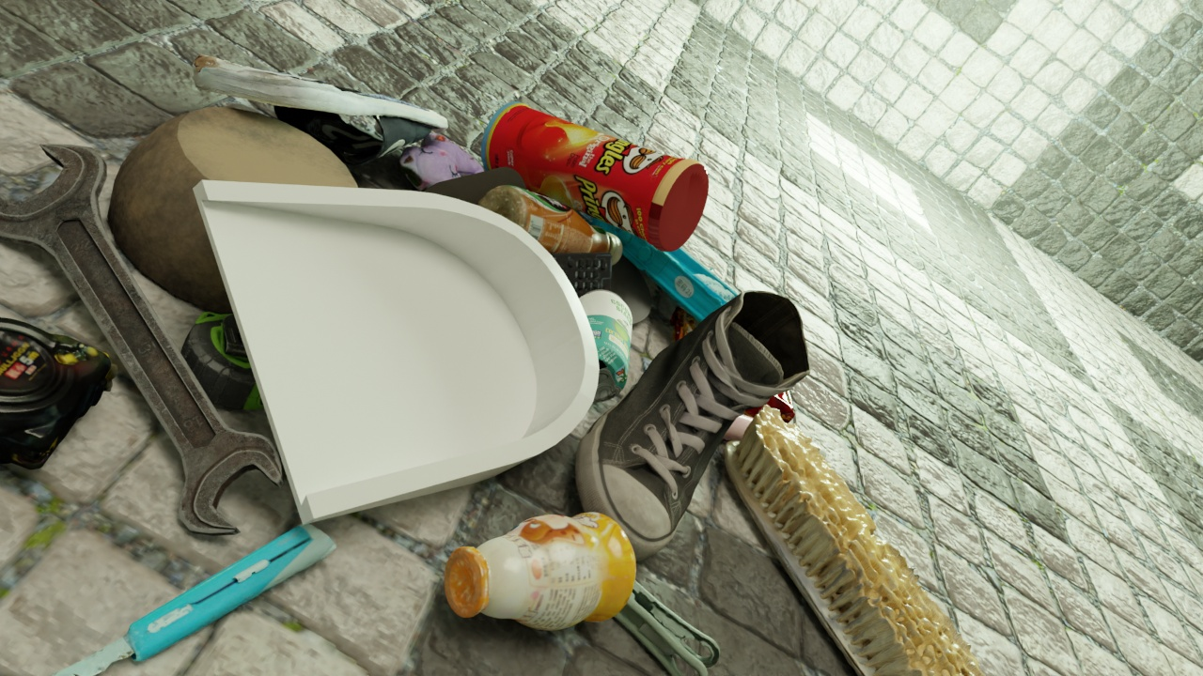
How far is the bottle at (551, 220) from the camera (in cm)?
77.1
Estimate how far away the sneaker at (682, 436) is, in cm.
61.6
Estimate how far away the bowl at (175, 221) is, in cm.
57.4
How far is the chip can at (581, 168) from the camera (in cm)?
82.7
